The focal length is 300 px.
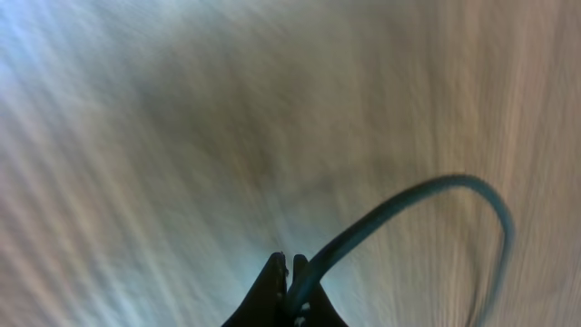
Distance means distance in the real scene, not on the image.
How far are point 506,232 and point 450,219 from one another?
0.05m

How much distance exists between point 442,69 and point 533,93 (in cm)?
5.5

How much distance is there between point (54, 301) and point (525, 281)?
267 mm

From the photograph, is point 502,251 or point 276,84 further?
point 502,251

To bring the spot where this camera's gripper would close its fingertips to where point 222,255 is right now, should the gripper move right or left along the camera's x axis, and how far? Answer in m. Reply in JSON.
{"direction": "left", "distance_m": 0.028}

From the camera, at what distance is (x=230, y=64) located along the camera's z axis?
9.7cm

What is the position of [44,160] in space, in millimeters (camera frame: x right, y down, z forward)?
(-79, -1, 93)

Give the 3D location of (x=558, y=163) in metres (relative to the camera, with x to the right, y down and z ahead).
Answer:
(0.148, 0.000, 0.160)

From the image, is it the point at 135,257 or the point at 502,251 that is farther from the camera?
the point at 502,251

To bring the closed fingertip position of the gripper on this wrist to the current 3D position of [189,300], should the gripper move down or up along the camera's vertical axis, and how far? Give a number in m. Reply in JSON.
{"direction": "down", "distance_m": 0.027}

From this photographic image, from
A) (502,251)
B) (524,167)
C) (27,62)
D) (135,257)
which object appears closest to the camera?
(27,62)

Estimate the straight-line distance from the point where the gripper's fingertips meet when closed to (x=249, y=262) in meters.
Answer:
0.04

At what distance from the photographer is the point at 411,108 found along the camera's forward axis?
121mm

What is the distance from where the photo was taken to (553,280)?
20.8 centimetres

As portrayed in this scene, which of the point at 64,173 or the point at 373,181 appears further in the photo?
the point at 373,181

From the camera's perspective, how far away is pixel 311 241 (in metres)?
0.14

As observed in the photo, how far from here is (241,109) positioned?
0.10 meters

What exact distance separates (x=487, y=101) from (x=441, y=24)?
44 mm

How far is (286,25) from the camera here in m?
0.10

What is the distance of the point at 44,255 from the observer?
10.5 centimetres

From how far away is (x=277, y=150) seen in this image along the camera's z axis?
0.11 metres

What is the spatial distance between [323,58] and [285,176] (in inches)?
1.83

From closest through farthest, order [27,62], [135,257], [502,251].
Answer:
[27,62]
[135,257]
[502,251]

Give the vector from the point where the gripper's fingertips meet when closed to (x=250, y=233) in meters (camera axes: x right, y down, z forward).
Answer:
(-0.016, -0.004, 0.029)

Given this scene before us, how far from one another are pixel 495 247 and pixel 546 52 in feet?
0.36

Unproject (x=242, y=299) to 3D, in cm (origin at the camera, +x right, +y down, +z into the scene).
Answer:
(-2.3, 6.3, 13.7)

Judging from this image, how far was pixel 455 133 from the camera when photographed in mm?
133
